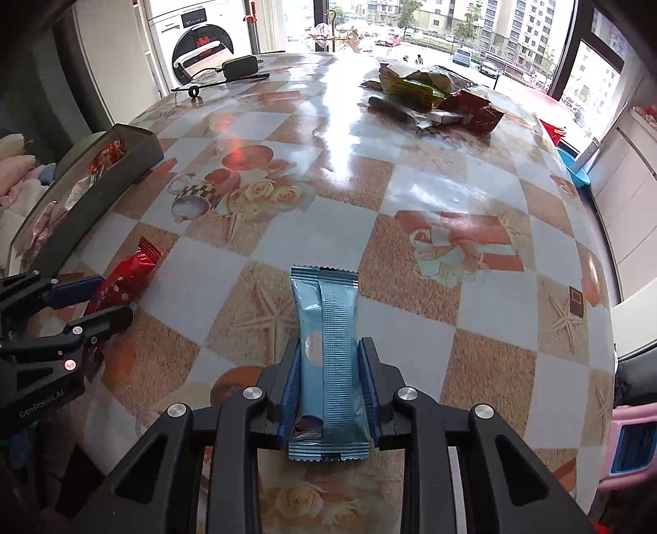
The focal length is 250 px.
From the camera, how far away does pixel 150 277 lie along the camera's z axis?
0.489 ft

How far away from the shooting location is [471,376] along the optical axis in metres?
0.12

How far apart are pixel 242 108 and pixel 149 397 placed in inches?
13.13

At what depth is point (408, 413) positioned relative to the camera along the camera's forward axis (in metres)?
0.07

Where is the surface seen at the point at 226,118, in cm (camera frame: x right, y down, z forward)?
(-13.1, -20.4, 25.2)

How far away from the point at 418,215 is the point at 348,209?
50mm

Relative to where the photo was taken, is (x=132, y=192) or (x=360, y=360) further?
(x=132, y=192)

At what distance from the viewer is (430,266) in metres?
0.15

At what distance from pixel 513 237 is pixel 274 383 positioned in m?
0.20

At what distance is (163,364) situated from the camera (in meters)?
0.12

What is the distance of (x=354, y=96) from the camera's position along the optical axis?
0.27 meters

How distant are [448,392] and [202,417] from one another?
11.6 centimetres

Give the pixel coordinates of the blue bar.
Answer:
(329, 349)

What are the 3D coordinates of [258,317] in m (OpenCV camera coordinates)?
(-0.040, 0.020, 0.136)

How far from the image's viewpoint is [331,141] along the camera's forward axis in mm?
213

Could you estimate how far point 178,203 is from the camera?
0.595 feet

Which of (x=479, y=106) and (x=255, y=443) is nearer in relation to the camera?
(x=255, y=443)

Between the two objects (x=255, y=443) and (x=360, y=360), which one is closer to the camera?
(x=255, y=443)
